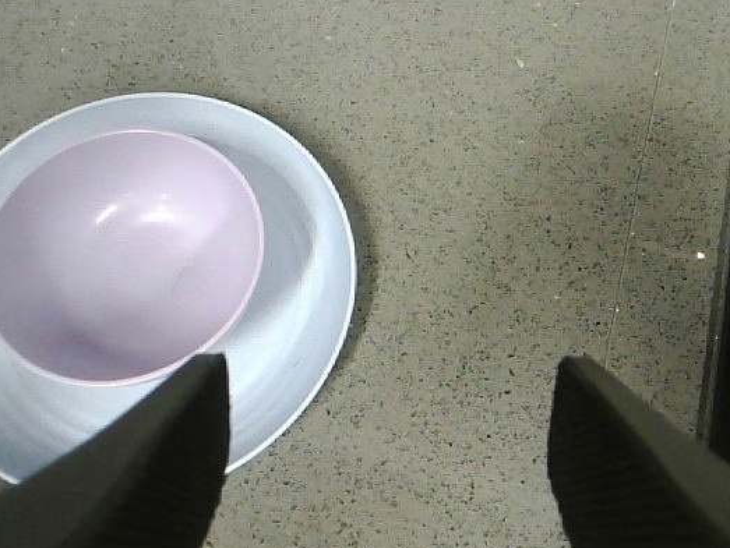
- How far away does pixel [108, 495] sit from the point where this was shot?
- approximately 7.6 cm
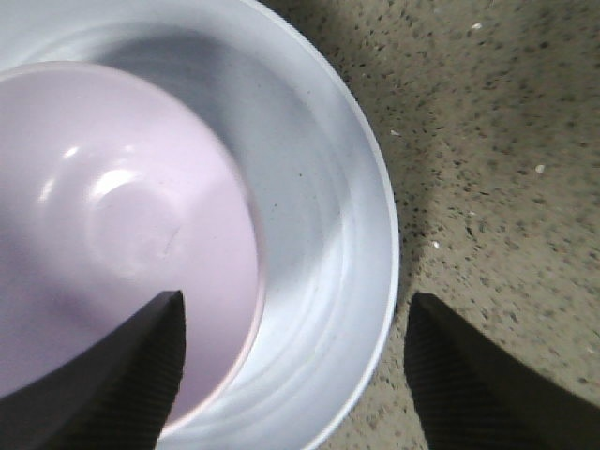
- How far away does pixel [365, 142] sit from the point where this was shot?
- approximately 17.9 cm
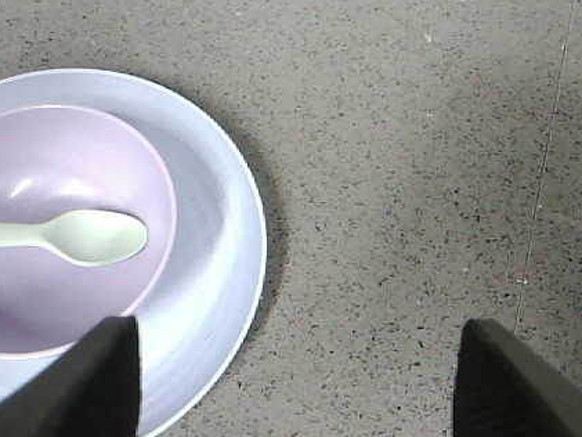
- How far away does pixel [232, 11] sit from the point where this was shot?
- approximately 47.5 cm
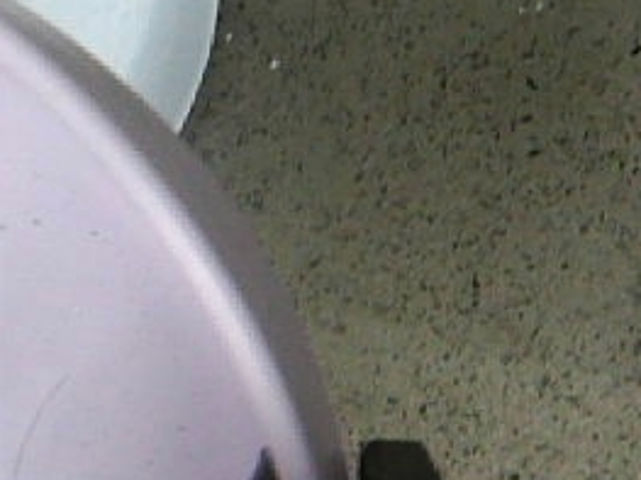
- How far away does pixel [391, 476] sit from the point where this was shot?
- approximately 10.7 cm
